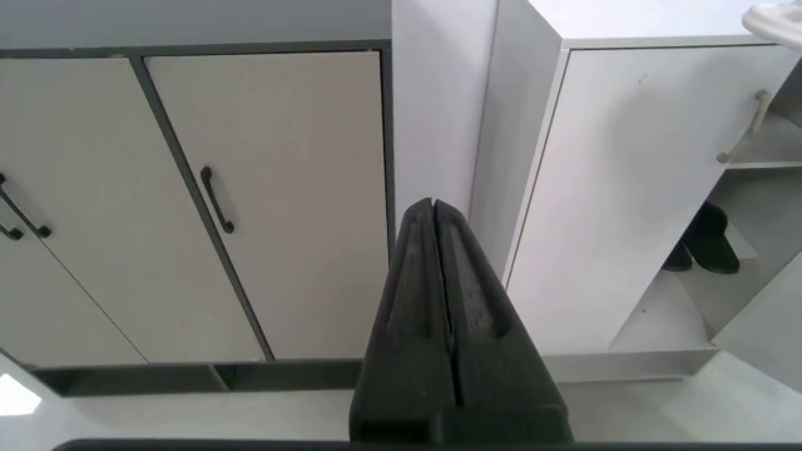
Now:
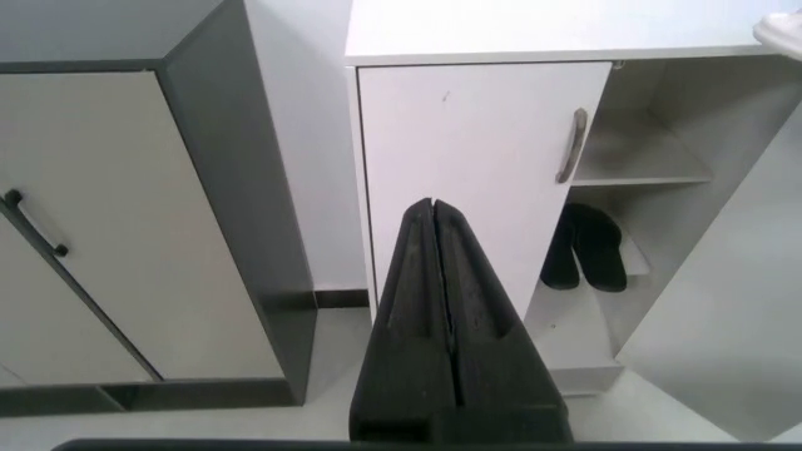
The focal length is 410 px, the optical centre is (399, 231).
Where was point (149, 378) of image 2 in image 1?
[263, 358]
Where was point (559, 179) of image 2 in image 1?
[721, 160]
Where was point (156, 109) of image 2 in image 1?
[368, 88]
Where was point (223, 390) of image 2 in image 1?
[322, 371]
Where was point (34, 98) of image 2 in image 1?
[259, 76]
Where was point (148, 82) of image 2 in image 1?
[371, 61]
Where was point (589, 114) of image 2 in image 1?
[770, 96]
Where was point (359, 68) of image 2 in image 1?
[572, 50]
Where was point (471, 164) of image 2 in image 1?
[643, 145]
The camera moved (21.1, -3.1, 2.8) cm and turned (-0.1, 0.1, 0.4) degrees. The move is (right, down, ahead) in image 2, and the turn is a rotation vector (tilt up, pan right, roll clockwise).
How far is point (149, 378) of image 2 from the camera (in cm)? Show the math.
In image 1: (263, 358)
Lens distortion: small
With the camera's turn undone = (263, 358) rotated by (0.1, -0.1, -0.4) degrees = (263, 358)
Shift in x = 263 - 149 = 114 px
Pixels from centre = 263 - 399 = -136 px
Depth = (focal length * move right - pixels from centre * move ahead) / shift = (410 * 21.1 - (-136) * 2.8) / 114 = (8651 - (-380.8)) / 114 = 9031.8 / 114 = 79.2 cm
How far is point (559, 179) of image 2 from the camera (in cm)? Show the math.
In image 1: (721, 160)
Lens distortion: small
With the camera's turn undone = (721, 160) rotated by (0.1, -0.1, -0.4) degrees = (719, 157)
Shift in x = 719 - 559 = 160 px
Pixels from centre = 719 - 399 = 320 px
Depth = (focal length * move right - pixels from centre * move ahead) / shift = (410 * 21.1 - 320 * 2.8) / 160 = (8651 - 896) / 160 = 7755 / 160 = 48.5 cm
